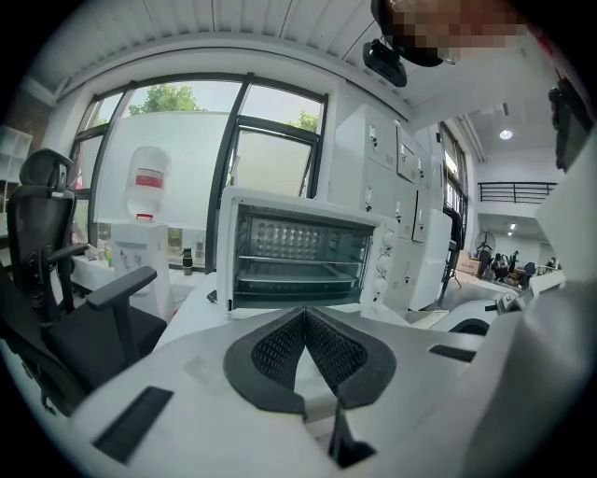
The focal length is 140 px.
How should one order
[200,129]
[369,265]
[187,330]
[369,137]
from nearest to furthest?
1. [187,330]
2. [369,265]
3. [369,137]
4. [200,129]

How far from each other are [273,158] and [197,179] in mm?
769

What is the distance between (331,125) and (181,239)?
6.028 feet

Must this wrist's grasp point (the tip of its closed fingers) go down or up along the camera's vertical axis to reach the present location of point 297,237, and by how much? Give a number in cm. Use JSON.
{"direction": "up", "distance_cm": 5.4}

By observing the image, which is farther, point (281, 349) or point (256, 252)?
point (256, 252)

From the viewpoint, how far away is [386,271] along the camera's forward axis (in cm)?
32.9

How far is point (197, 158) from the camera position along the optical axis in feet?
3.395

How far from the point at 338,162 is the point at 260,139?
33.22 inches

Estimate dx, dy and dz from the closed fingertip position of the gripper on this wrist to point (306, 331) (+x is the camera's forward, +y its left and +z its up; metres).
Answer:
(-0.016, 0.004, -0.017)

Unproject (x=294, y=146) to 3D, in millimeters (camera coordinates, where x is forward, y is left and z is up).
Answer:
(1343, 71, 974)

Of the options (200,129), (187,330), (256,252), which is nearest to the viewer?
(187,330)

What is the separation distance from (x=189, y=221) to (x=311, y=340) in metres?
1.484

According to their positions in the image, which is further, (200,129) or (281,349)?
(200,129)

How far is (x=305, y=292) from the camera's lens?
0.349 metres

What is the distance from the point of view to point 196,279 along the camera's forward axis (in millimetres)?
994

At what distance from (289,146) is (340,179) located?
0.777m

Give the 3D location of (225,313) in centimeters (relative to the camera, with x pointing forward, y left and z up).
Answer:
(23.6, 14.7, -14.6)

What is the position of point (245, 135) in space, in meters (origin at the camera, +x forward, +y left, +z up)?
(1.186, 0.555, 1.028)

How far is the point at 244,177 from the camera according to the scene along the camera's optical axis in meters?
1.296

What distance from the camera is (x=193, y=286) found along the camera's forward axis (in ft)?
2.939

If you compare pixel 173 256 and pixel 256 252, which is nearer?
pixel 256 252

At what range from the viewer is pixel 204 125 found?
0.997 metres

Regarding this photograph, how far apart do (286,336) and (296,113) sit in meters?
1.865

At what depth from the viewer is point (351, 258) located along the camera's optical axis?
0.397 meters

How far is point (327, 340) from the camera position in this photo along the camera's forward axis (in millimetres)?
72

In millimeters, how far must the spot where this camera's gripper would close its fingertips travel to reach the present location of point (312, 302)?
249

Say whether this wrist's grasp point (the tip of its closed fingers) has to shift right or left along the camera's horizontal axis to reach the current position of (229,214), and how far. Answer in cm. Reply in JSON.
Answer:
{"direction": "left", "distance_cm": 12.7}
